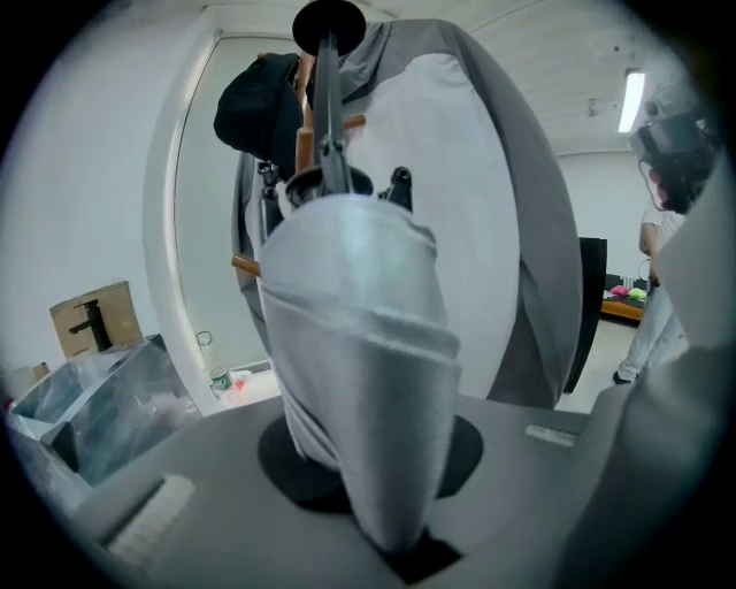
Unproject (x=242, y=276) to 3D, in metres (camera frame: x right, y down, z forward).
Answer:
(-0.259, -0.035, 0.311)

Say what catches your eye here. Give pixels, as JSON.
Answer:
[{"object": "dark bag", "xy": [259, 109]}, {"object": "umbrella", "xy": [362, 346]}]

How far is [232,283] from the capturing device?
2.145 feet

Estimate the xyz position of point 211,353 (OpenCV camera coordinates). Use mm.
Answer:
(-692, 267, 588)

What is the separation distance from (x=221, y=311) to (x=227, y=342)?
14.8cm

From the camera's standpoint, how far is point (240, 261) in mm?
179

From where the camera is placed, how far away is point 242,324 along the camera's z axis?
68.2cm

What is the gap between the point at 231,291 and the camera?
0.652m

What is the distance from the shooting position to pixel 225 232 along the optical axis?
0.614 m

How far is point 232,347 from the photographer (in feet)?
2.181

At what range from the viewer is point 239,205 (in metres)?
0.290

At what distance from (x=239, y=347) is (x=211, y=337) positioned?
141 millimetres

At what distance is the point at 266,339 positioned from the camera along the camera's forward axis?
0.383 metres
